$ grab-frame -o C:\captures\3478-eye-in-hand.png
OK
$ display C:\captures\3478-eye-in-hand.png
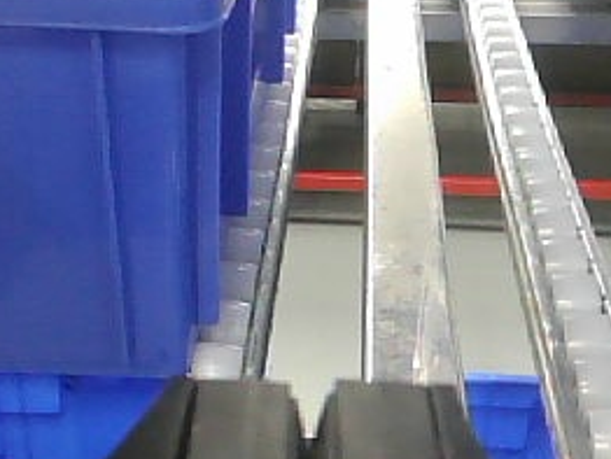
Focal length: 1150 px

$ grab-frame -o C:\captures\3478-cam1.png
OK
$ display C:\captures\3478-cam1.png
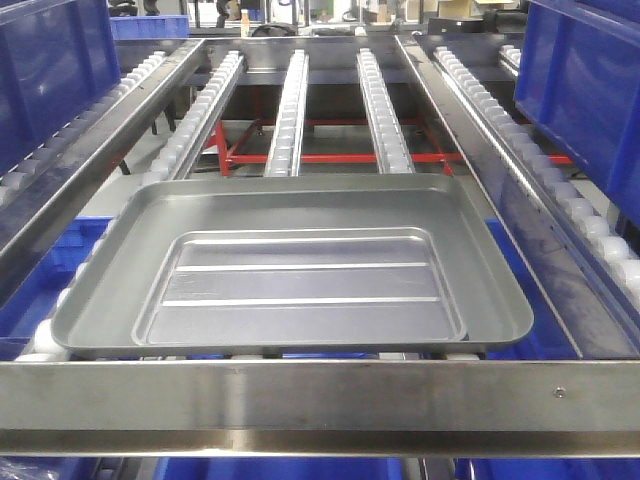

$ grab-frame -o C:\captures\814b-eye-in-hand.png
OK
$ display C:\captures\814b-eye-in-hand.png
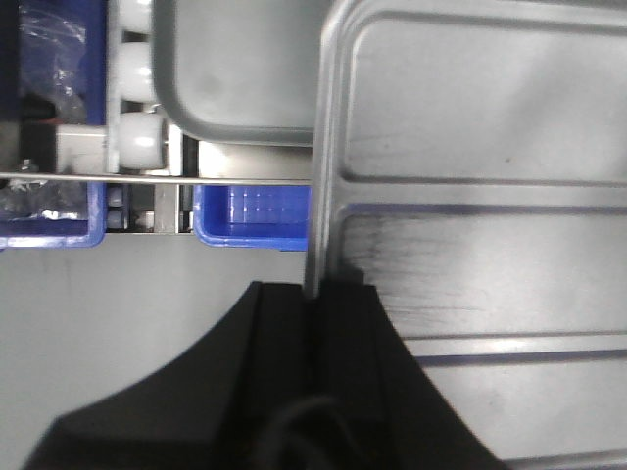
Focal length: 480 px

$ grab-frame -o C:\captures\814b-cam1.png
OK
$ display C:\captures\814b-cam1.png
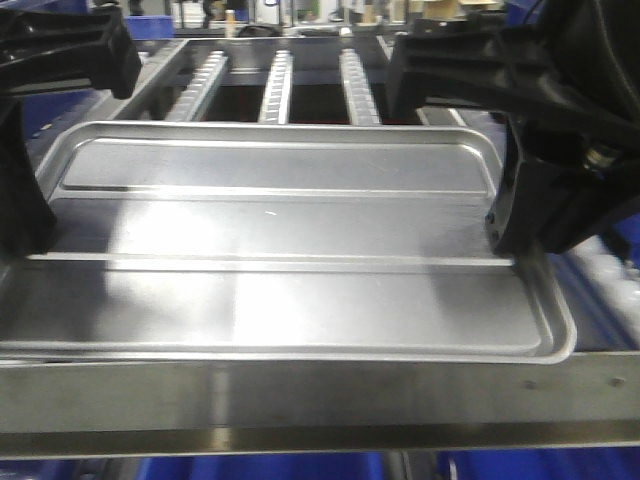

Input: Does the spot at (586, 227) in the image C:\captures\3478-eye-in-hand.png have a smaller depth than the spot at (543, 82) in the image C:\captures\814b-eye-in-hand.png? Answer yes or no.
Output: no
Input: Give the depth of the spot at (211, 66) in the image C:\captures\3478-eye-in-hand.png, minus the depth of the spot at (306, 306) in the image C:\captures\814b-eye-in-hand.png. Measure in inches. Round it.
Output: 13 in
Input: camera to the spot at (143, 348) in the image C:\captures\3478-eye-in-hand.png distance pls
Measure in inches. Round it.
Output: 18 in
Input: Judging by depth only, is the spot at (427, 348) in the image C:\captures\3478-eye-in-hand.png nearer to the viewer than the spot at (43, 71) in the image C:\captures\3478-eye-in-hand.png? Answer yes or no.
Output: no
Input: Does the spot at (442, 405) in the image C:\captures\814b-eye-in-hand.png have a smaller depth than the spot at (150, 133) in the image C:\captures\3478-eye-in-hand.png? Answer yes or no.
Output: yes
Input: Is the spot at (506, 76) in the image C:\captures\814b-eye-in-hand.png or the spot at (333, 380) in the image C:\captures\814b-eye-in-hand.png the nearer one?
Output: the spot at (333, 380) in the image C:\captures\814b-eye-in-hand.png
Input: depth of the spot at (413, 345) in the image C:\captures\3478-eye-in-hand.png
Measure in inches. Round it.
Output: 19 in
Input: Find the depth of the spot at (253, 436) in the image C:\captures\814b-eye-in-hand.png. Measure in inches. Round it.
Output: 3 in
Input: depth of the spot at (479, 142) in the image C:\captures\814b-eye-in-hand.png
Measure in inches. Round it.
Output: 5 in
